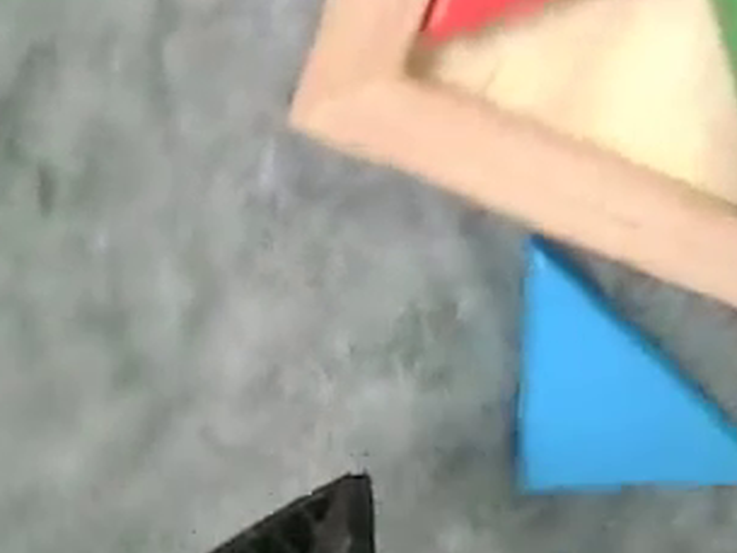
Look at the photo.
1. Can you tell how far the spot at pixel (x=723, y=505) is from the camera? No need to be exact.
about 153mm
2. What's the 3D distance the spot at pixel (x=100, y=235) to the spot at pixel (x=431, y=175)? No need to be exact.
about 41mm
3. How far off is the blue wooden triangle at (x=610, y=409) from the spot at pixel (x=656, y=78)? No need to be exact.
about 44mm
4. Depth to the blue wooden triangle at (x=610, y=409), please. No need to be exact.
about 143mm
